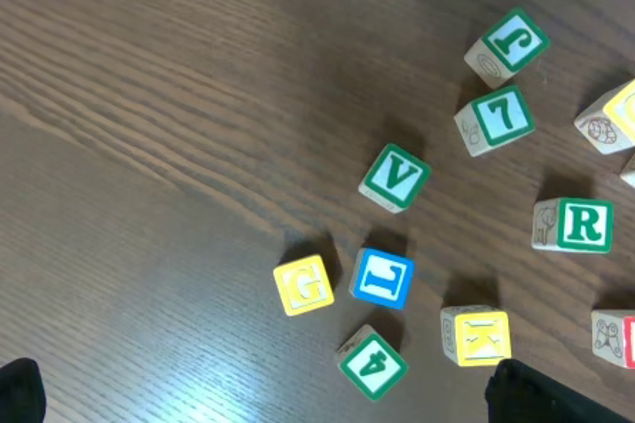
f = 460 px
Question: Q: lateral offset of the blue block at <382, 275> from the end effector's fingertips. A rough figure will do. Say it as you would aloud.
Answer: seven centimetres to the right

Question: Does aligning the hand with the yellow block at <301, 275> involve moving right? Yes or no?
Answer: yes

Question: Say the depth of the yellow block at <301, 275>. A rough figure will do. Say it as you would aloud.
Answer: twenty-eight centimetres

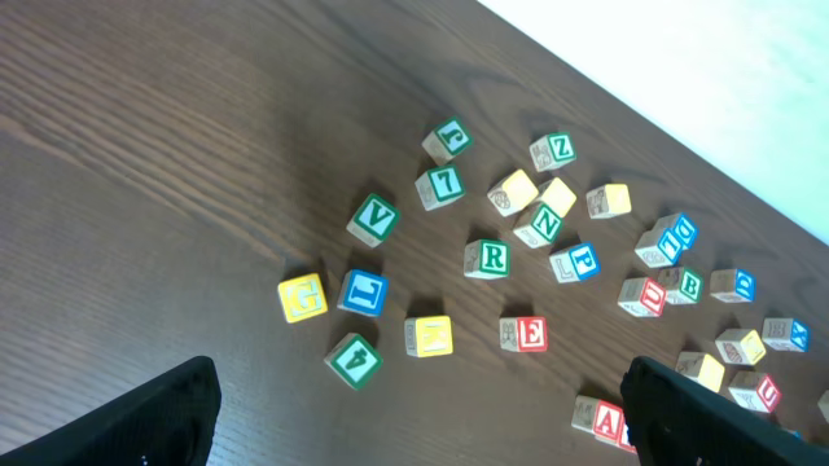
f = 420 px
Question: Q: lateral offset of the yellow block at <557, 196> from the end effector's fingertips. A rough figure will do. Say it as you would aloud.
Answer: fourteen centimetres to the right

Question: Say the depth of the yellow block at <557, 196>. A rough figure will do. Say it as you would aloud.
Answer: forty-one centimetres

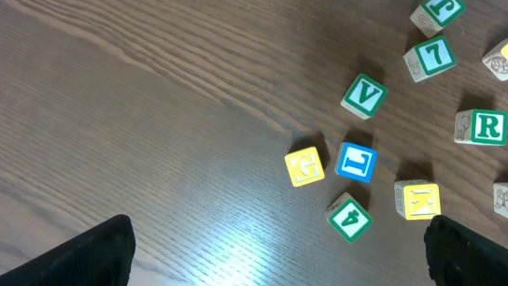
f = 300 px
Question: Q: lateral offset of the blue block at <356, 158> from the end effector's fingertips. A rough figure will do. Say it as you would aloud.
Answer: seven centimetres to the right

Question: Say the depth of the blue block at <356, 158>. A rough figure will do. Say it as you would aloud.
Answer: twenty-seven centimetres

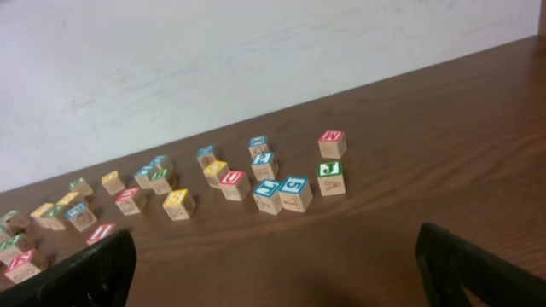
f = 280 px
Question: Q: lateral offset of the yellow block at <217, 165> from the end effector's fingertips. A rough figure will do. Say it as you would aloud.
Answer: eight centimetres to the left

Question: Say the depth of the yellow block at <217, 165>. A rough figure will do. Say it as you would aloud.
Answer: forty-three centimetres

